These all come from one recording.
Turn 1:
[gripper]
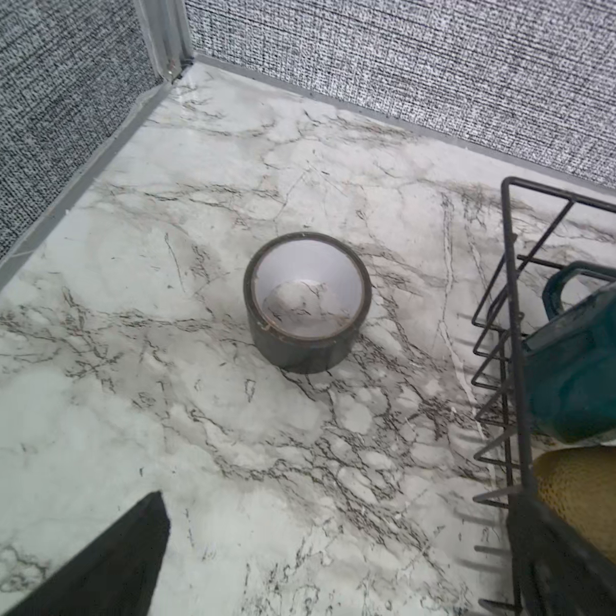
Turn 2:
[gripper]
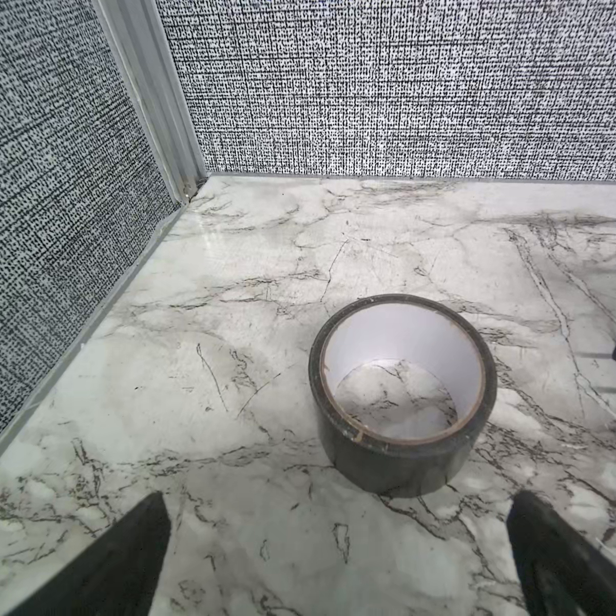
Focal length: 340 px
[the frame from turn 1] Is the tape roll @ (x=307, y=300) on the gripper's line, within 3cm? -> No
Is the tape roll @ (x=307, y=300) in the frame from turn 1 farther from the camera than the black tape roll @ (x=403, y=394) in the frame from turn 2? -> Yes
